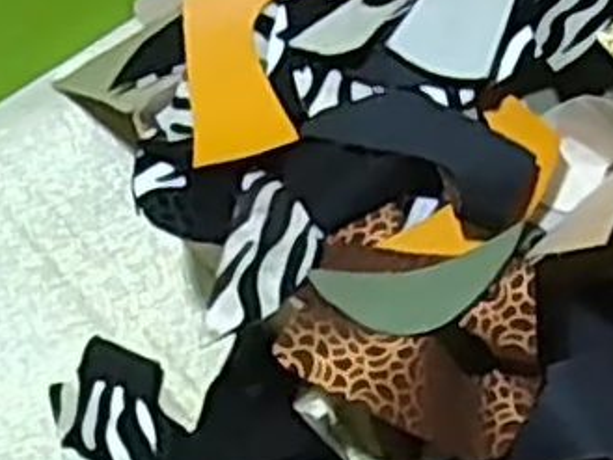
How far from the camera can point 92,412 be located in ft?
2.12

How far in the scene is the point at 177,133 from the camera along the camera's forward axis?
61.0 centimetres

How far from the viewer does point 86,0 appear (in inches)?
31.06

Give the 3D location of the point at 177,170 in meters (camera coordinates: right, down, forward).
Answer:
(-0.062, -0.030, 0.589)

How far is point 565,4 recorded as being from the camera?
23.14 inches

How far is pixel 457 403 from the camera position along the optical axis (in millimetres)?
543

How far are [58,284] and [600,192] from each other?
0.32m

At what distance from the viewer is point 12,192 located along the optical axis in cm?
74.3

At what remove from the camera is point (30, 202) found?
0.74m

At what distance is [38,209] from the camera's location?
28.98 inches

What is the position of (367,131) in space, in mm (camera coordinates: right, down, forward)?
(31, -48, 575)

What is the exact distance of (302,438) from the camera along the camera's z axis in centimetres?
62.6

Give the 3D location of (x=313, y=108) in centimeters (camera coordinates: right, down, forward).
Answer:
(0.5, -6.1, 59.5)
